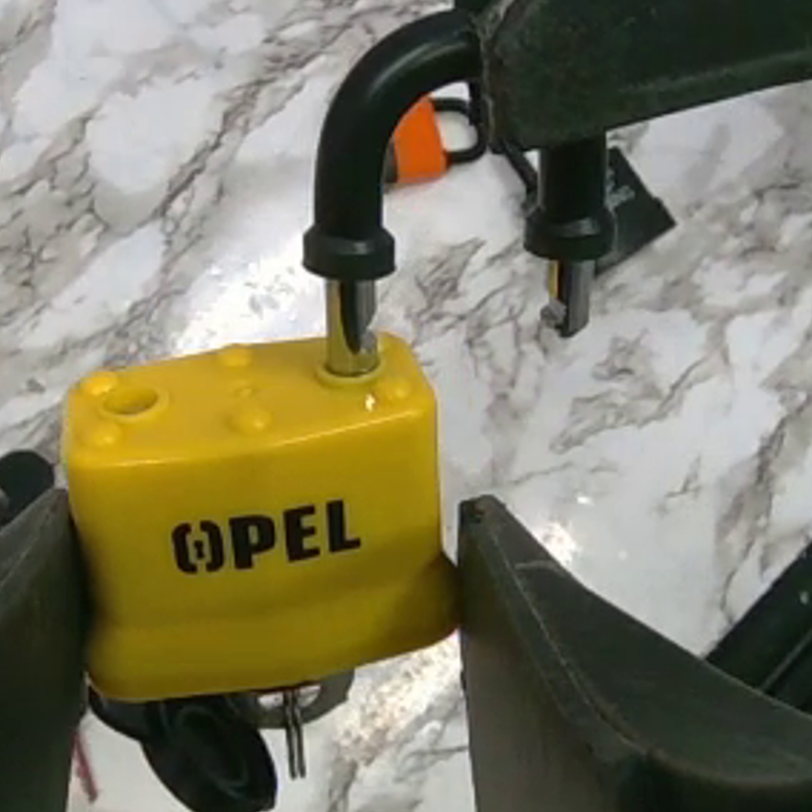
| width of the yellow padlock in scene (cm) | 4.3 |
